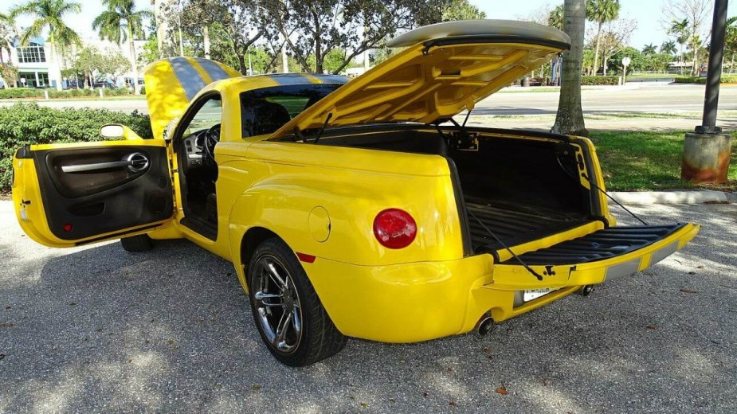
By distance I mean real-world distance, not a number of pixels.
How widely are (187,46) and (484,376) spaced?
28244mm

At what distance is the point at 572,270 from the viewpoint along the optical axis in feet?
7.99

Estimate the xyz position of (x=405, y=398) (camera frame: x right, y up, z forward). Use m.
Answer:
(0.19, -0.99, 2.76)

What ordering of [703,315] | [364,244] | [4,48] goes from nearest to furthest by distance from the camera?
[364,244]
[703,315]
[4,48]

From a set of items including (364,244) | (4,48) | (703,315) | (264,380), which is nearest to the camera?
(364,244)

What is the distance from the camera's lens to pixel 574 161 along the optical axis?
346cm

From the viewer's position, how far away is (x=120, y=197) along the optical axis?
411 cm

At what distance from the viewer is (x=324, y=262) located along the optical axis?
257 cm

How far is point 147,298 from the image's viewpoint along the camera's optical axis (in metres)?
4.18

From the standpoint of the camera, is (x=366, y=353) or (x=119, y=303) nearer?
(x=366, y=353)

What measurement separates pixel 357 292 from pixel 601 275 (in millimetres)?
1131

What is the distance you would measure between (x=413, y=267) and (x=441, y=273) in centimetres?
13

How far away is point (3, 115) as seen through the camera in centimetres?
789

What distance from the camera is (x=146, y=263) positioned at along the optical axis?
4.99 meters

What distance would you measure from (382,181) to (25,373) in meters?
2.43

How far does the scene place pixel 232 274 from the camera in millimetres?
4586

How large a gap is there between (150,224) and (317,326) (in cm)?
222

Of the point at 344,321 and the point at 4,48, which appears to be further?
the point at 4,48

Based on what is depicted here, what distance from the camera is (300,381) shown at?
115 inches

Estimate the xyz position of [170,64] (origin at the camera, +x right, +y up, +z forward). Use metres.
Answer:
(-2.60, 1.86, 6.96)

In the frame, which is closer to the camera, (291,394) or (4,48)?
(291,394)

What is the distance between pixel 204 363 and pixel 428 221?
1679 millimetres

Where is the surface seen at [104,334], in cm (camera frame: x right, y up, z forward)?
(-177, -86, 357)
